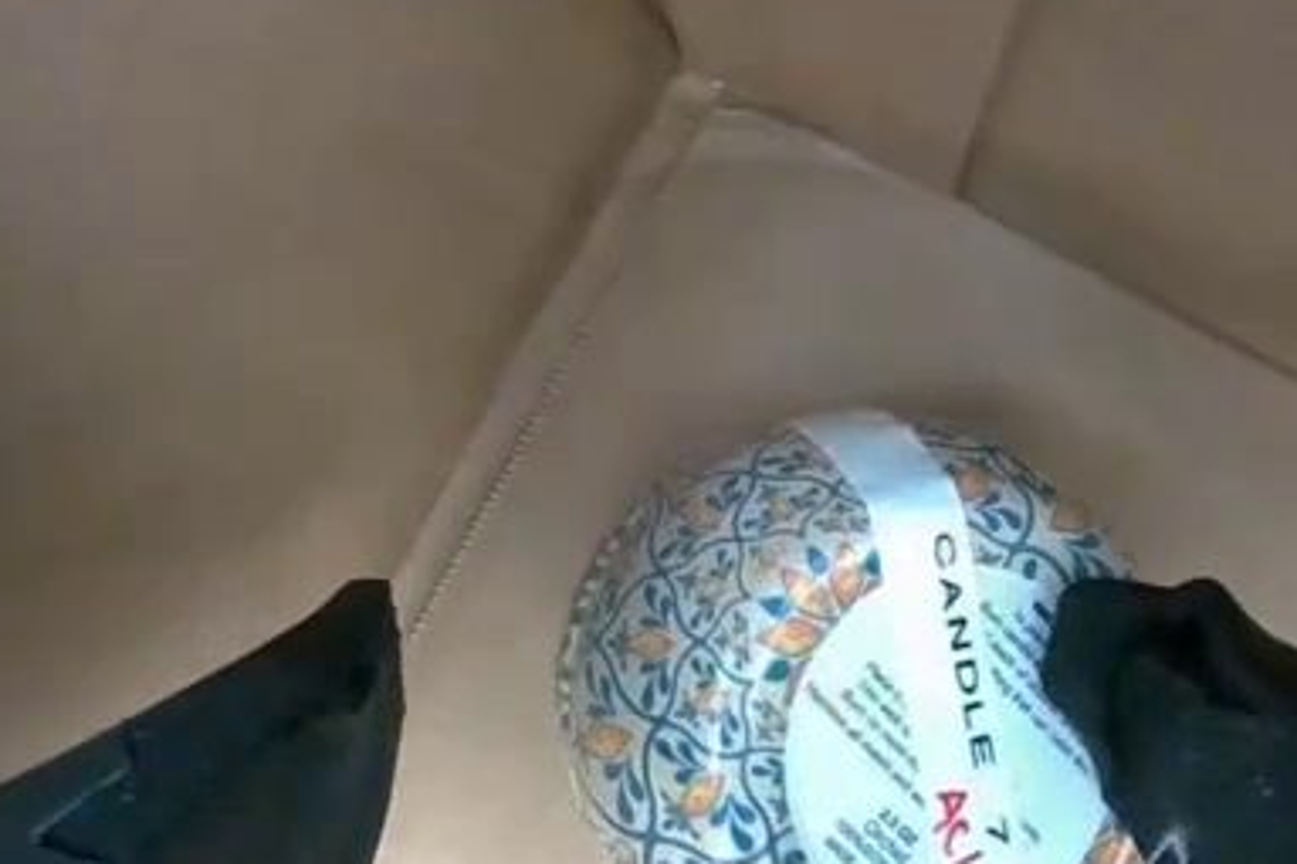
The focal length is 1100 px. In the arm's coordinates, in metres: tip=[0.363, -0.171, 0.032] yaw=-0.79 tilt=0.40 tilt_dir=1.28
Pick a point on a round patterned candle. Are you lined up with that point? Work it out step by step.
Round patterned candle: at (848, 709)
Where the gripper would land: (772, 645)
Error right in the image ~ 0.009 m
Error up in the image ~ -0.006 m
Image right, in the arm's axes = (cos(yaw), sin(yaw)) = (cos(-0.79), sin(-0.79)) = (0.704, -0.710)
Image up, in the arm's axes = (-sin(yaw), cos(yaw)) = (0.710, 0.704)
Move = error right * image right + error up * image up = 0.009 * (0.704, -0.710) + (-0.006) * (0.710, 0.704) = (0.002, -0.011) m
New position = tip + move = (0.363, -0.171) + (0.002, -0.011) = (0.365, -0.182) m
Distance to move = sqrt(0.002**2 + (-0.011)**2) = 0.011 m
Lined up (within 0.02 m)? 0.011 < 0.02, so yes
